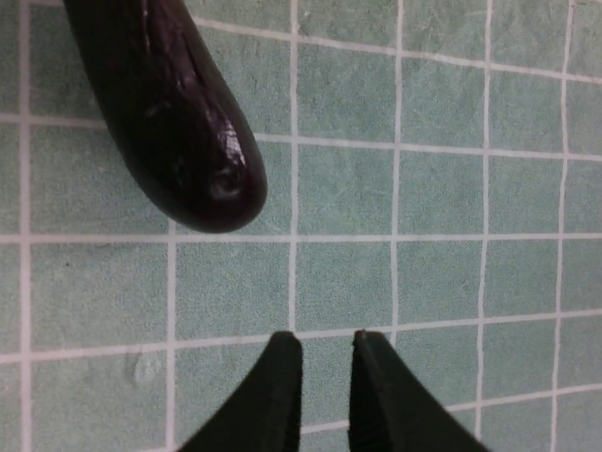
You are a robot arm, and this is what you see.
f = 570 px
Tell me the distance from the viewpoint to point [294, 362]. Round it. 0.10 m
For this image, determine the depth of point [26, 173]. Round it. 0.19 m
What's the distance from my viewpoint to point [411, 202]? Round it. 0.24 m
